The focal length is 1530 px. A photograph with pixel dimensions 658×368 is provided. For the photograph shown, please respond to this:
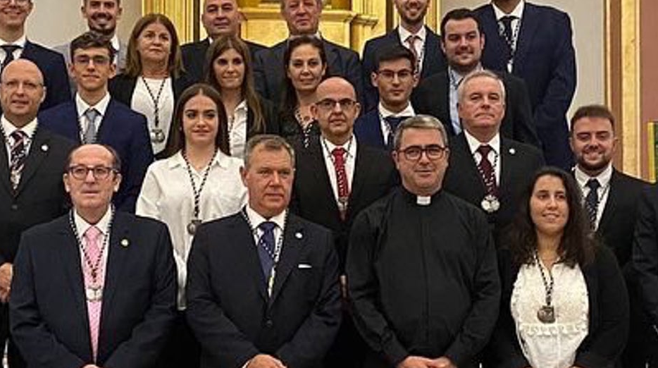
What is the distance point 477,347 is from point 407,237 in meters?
0.46

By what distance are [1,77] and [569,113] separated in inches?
251

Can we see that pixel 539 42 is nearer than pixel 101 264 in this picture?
No

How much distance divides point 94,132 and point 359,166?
106 centimetres

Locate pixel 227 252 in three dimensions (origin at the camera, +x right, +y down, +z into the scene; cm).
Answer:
(-36, 24, 541)

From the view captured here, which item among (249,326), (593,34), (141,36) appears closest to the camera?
(249,326)

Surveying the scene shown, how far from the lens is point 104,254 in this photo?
17.7 ft

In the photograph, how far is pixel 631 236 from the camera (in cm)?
598

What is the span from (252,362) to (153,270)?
1.66 ft

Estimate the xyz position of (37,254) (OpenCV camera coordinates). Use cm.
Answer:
(-101, 24, 534)

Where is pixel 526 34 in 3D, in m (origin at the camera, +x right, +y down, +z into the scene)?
(0.87, -0.66, 6.73)

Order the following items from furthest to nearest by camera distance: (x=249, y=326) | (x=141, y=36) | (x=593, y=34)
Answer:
1. (x=593, y=34)
2. (x=141, y=36)
3. (x=249, y=326)

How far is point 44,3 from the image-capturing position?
11.6 m

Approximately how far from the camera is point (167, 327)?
5371mm

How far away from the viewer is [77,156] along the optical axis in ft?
17.4

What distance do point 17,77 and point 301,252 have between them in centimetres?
130

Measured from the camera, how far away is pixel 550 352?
5.44 meters

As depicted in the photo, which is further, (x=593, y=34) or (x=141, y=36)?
(x=593, y=34)

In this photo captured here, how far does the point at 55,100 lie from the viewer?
255 inches

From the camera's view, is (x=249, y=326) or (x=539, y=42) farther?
(x=539, y=42)

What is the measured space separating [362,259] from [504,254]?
0.53 m

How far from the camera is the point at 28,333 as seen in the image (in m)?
5.26

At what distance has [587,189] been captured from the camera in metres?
6.00
